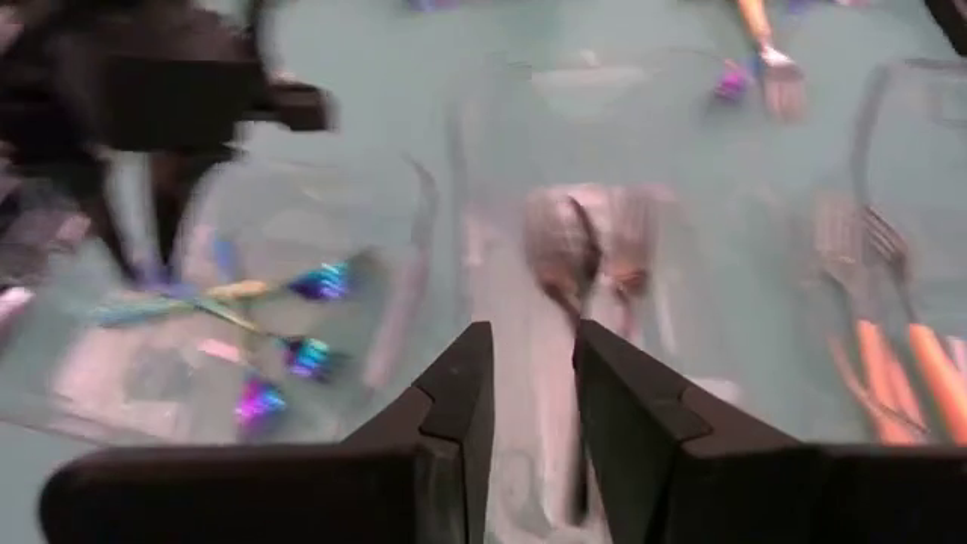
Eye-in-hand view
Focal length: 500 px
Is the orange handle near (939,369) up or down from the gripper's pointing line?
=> down
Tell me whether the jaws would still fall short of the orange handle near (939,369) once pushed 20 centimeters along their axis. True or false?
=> false
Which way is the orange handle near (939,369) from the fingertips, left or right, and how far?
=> 25.4 centimeters right
